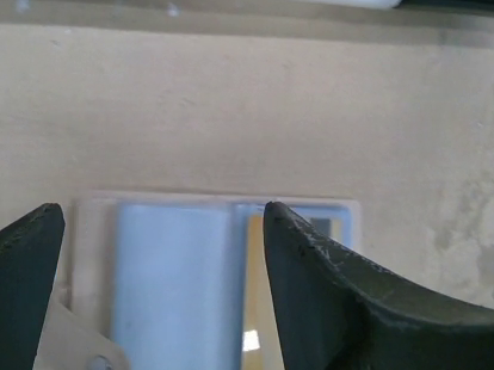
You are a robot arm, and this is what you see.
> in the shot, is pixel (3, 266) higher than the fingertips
no
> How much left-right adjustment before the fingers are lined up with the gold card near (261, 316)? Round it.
4 cm to the right
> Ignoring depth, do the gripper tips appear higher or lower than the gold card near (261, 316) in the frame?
higher
